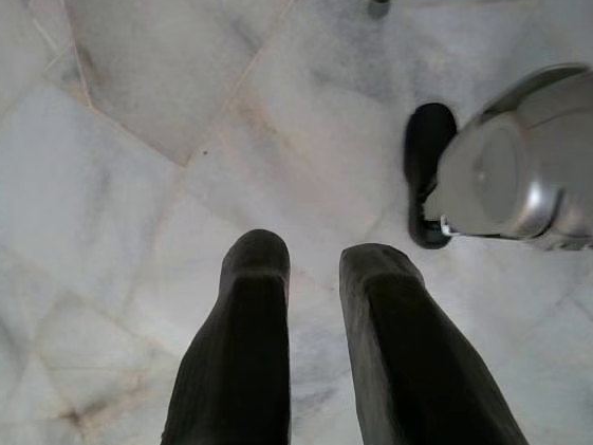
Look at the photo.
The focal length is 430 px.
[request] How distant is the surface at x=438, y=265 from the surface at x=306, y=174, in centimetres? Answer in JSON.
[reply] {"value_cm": 23.4}
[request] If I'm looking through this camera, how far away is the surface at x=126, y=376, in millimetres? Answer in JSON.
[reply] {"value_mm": 719}
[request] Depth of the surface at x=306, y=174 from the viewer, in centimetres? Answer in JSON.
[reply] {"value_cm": 62.1}
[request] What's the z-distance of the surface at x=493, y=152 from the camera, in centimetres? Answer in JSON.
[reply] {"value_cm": 26.9}
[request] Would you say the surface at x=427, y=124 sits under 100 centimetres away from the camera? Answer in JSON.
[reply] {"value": true}
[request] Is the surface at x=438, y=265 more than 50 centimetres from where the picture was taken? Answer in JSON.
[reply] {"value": true}
